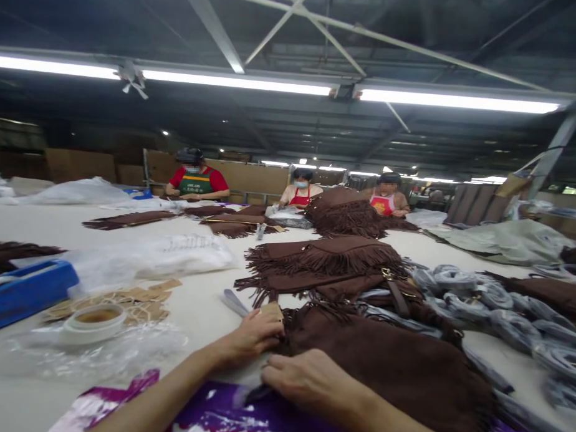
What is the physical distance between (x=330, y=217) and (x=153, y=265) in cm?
83.9

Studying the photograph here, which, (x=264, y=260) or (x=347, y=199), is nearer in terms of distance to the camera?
(x=264, y=260)

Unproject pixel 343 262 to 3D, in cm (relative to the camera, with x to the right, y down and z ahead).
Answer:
(17.8, 19.3, 60.3)

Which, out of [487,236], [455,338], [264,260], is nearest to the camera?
[455,338]

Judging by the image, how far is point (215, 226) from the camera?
3.581ft

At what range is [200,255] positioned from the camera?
626 millimetres

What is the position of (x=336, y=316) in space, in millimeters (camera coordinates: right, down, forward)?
(108, 290, 418)

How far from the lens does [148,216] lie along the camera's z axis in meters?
1.10

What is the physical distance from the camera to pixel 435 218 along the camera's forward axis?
4.873 ft

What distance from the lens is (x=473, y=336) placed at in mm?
391

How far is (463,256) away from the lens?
880 mm

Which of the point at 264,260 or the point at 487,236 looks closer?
the point at 264,260

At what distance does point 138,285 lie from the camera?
1.745ft

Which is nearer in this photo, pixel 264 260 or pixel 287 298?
pixel 287 298

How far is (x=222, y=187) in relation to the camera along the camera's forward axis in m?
2.08

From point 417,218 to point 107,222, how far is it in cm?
196.0

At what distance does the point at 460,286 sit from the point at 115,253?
37.92 inches

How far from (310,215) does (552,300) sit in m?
1.00

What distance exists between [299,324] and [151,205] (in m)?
1.47

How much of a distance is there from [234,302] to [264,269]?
17.5 centimetres

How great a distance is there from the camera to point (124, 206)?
1.37 metres

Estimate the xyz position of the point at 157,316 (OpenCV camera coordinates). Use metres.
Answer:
(-0.269, 0.278, 0.424)

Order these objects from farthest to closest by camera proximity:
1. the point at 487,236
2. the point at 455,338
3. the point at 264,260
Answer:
the point at 487,236, the point at 264,260, the point at 455,338
